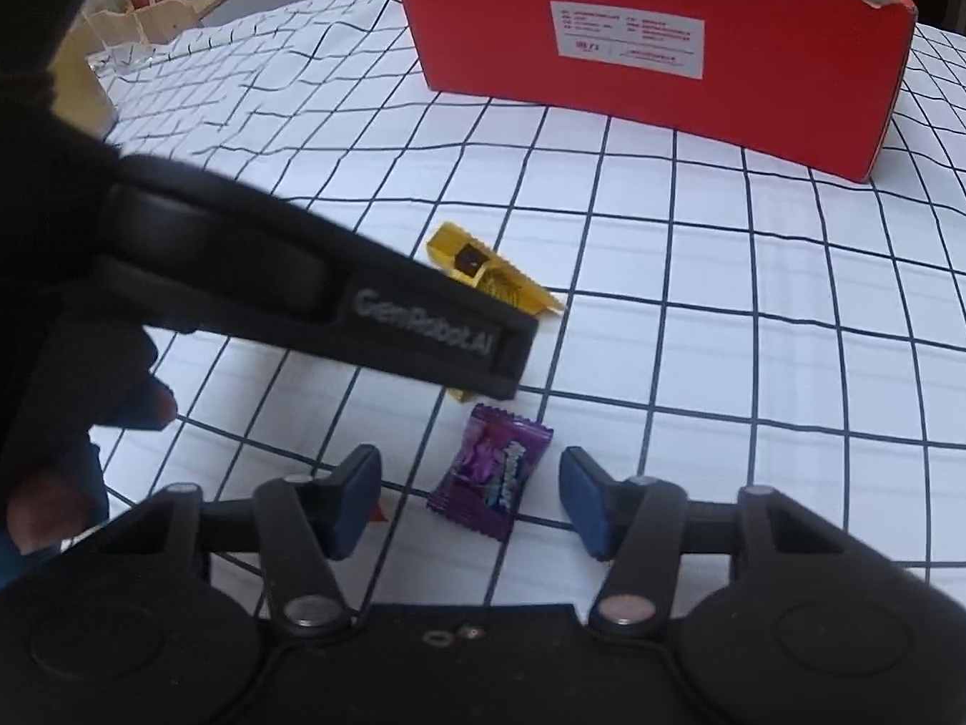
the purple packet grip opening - 2.4 centimeters
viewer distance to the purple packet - 17.3 centimeters
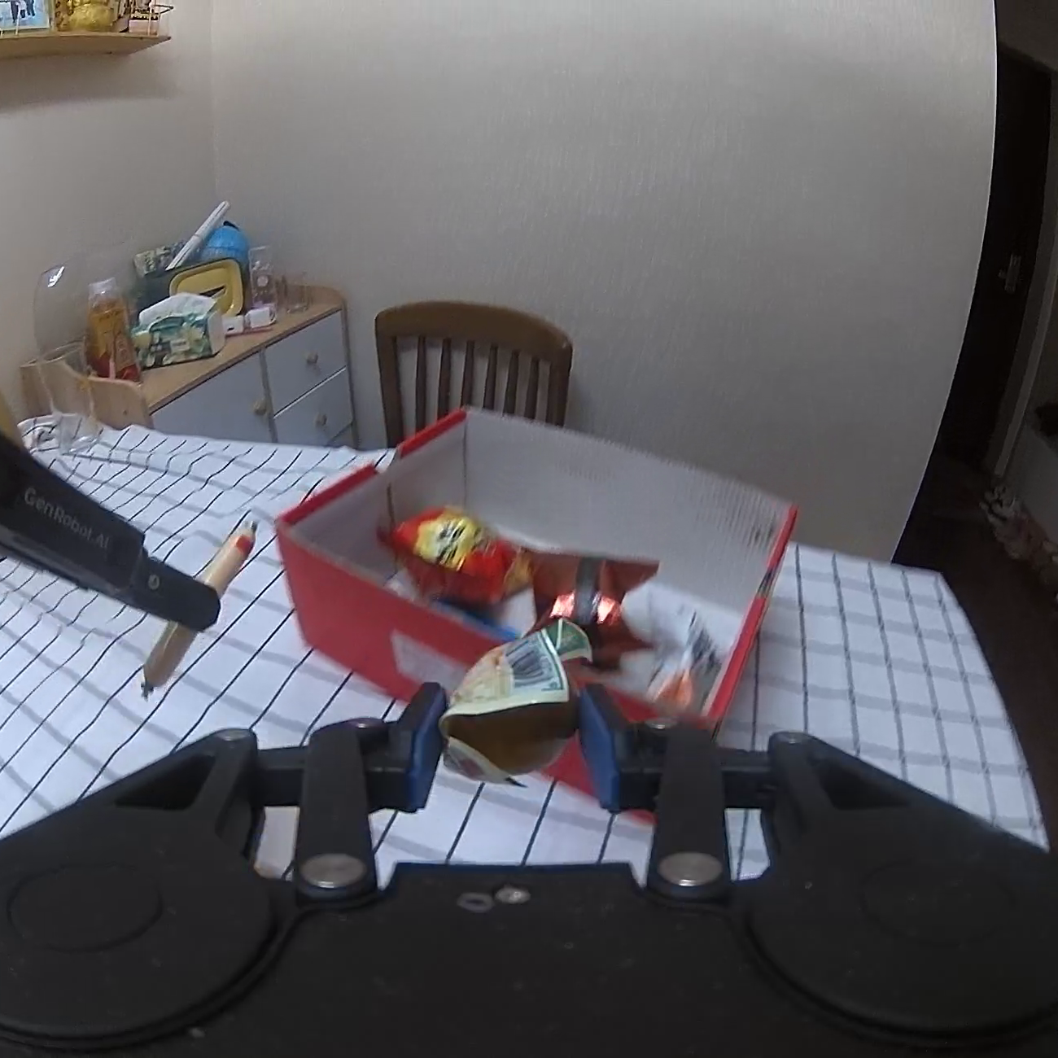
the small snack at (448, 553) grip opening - 6.6 centimeters
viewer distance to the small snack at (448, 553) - 42.6 centimeters
